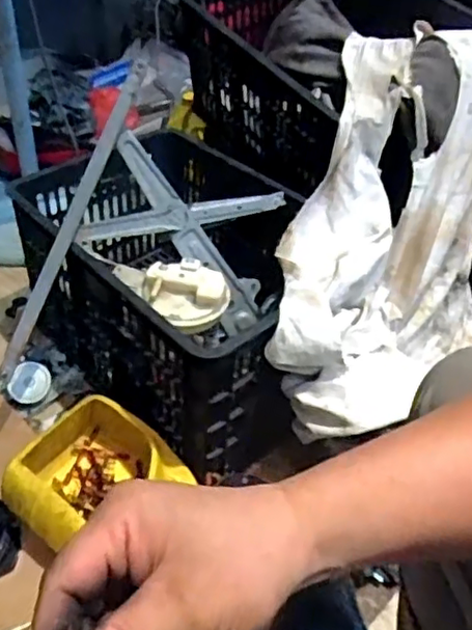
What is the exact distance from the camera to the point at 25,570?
796mm

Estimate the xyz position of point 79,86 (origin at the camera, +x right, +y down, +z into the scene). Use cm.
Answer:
(-40.4, -58.9, 154.7)

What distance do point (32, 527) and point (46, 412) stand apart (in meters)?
0.268

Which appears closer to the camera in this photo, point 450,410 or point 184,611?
point 184,611

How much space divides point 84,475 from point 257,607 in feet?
2.141

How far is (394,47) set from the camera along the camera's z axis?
0.967 meters

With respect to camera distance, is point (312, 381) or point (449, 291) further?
point (449, 291)

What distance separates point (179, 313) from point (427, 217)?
1.356 feet

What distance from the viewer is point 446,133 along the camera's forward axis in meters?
0.937

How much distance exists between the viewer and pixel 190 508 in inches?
11.10

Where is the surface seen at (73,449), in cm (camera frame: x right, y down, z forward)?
(-23.1, 18.7, 90.9)

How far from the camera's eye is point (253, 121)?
3.723 ft

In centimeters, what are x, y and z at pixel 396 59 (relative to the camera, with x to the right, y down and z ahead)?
(24.4, -38.7, 93.2)

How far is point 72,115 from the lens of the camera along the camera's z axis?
1.416 meters

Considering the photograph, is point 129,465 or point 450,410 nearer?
point 450,410

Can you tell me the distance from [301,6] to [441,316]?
0.580 m

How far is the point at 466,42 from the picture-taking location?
93.0 centimetres

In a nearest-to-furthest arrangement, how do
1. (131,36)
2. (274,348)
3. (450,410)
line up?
(450,410), (274,348), (131,36)

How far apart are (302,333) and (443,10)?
0.667m

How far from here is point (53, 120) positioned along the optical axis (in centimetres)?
139.3

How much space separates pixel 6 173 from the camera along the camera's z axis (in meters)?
1.447

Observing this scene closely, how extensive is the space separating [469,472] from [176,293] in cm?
56.0

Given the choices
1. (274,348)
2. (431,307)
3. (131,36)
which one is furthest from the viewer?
(131,36)
